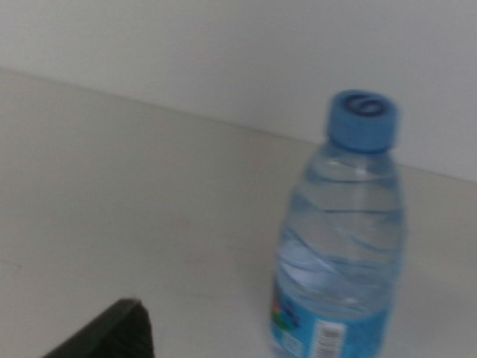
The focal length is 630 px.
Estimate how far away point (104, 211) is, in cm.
42.0
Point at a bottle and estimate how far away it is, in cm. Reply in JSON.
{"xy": [339, 251], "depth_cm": 29.6}
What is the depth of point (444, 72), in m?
0.47
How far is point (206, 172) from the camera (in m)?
0.47
